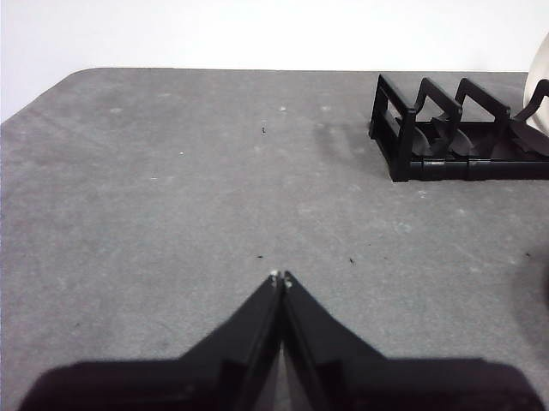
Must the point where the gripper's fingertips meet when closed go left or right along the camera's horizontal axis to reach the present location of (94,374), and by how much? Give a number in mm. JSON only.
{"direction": "left", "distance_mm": 26}

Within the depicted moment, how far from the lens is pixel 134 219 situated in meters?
0.35

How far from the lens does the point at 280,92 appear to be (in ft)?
2.08

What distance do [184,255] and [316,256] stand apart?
0.346ft

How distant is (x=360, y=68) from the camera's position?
29.84 inches

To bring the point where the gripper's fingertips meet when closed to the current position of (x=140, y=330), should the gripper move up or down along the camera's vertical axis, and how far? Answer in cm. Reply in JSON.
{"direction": "down", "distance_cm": 5.3}

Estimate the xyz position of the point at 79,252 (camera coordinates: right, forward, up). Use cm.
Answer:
(-15.9, 30.9, -3.6)

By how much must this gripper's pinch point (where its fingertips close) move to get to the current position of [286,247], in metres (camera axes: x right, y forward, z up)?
(0.005, 0.188, -0.008)

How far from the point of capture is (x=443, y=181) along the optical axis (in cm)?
41.5

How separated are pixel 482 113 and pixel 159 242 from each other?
50.3 cm

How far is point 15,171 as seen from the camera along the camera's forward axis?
0.41 meters

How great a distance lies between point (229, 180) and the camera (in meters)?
0.41

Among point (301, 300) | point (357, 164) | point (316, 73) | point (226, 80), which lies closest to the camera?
point (301, 300)

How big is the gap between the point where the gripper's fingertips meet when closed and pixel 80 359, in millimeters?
170

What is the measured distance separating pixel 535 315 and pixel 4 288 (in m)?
0.37

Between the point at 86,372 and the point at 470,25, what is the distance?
0.84 m

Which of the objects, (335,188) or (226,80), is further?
(226,80)

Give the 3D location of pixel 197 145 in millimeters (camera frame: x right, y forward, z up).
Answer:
(-100, 470, 74)

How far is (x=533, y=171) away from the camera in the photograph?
418 mm

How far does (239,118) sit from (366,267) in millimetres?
315

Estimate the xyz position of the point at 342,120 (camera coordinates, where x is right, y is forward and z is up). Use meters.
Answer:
(0.087, 0.547, 0.121)

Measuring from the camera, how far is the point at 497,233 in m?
0.34

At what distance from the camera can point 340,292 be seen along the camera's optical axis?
0.28 meters

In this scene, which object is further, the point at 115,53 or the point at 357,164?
the point at 115,53

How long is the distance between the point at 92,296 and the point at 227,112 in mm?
349

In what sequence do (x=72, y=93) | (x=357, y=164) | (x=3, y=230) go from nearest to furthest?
1. (x=3, y=230)
2. (x=357, y=164)
3. (x=72, y=93)

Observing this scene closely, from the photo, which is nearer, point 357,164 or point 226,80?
point 357,164
